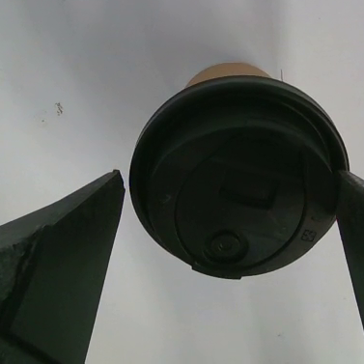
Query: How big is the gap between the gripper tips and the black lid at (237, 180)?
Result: Approx. 0.018 m
